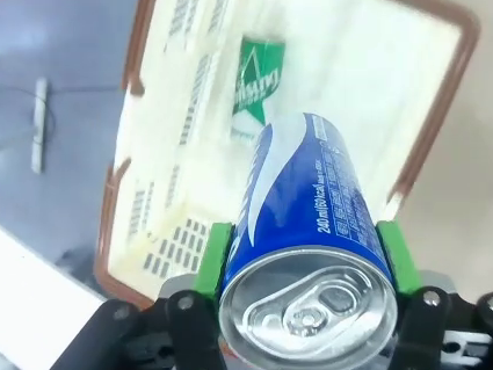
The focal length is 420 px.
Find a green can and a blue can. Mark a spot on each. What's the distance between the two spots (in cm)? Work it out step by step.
Green can: pixel (262, 56), depth ~ 45.9 cm
Blue can: pixel (309, 305), depth ~ 11.0 cm
Offset across the image ~ 13.6 cm
Depth offset = 45.9 - 11.0 = 34.9 cm
Total distance = sqrt(offset across the image**2 + depth offset**2) = sqrt(13.6**2 + 34.9**2) = 37.5 cm
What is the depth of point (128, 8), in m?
1.508
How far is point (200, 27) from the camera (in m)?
0.424
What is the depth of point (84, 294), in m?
0.752
